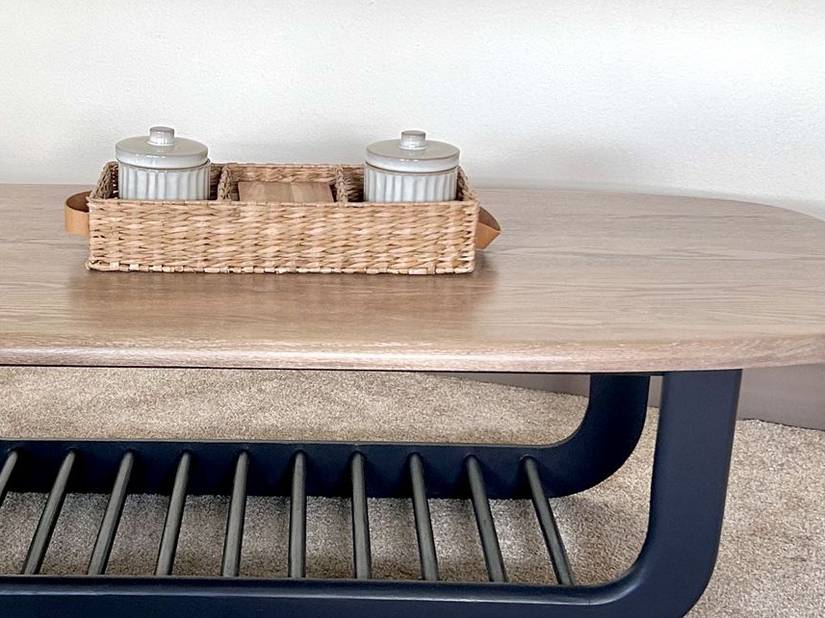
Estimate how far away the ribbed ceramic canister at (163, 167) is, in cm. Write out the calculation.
Edges: (116, 164), (210, 164)
Actual span ≈ 10.2 cm
Apparent span = 210 - 116 = 94 px
Focal length ≈ 1260 px
Depth = focal length * actual span / apparent span = 1260 * 10.2 / 94 = 136.7 cm
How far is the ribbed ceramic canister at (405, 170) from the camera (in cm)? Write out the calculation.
Edges: (363, 166), (459, 166)
Actual span ≈ 10.5 cm
Apparent span = 459 - 363 = 96 px
Depth = focal length * actual span / apparent span = 1260 * 10.5 / 96 = 137.8 cm
